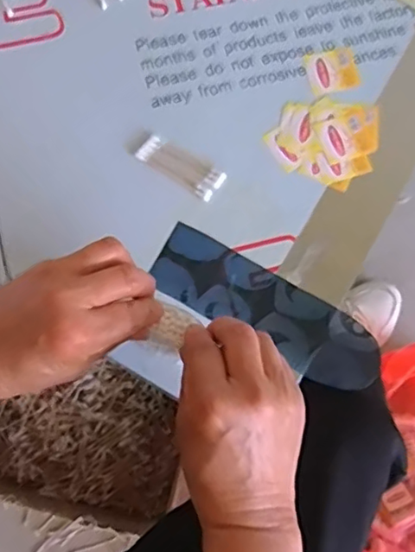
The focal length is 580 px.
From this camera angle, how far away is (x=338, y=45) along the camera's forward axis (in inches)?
20.82

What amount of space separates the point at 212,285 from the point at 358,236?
12.9cm

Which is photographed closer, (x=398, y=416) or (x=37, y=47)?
(x=37, y=47)

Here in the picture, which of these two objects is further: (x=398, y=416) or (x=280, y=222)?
(x=398, y=416)

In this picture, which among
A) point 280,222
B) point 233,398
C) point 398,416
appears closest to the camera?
point 233,398

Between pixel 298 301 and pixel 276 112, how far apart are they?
167mm

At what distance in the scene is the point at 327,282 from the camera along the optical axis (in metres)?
0.473

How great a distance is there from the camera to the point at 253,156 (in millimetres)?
496

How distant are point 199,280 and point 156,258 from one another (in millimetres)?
39

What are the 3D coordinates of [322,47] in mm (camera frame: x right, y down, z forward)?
(102, -204, 527)

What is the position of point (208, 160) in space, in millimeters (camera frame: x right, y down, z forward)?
(1, -97, 490)

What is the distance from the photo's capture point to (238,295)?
1.532ft

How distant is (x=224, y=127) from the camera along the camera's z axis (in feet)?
1.639

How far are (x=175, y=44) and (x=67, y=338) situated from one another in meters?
0.319

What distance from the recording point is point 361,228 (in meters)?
0.487

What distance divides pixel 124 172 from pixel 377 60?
24.7 centimetres

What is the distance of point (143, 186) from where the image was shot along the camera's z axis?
483 mm

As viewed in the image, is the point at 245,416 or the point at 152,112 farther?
the point at 152,112

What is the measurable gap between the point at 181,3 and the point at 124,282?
310 millimetres

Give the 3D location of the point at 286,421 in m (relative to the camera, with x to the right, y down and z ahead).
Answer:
(0.044, 0.080, 0.322)

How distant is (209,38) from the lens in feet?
1.705

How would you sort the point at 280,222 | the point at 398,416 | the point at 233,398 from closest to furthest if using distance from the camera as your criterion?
the point at 233,398 → the point at 280,222 → the point at 398,416

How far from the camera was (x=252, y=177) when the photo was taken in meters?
0.491
